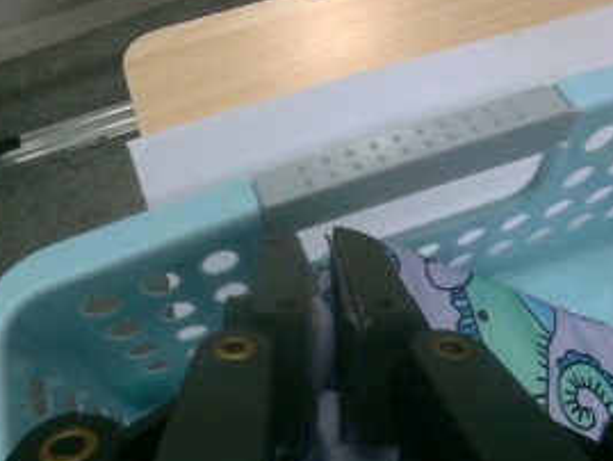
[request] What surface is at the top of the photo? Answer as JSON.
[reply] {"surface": "light wood-look tabletop"}
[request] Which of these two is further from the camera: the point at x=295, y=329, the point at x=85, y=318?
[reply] the point at x=85, y=318
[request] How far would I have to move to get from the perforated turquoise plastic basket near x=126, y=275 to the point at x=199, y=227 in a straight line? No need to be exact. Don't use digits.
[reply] two centimetres
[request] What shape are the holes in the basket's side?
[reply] The holes are oval.
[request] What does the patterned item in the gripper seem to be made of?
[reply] It seems to be made of fabric.
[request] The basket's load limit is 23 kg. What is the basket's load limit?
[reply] The basket's load limit is 23 kg.
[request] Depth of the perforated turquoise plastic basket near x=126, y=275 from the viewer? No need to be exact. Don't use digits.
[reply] eleven centimetres
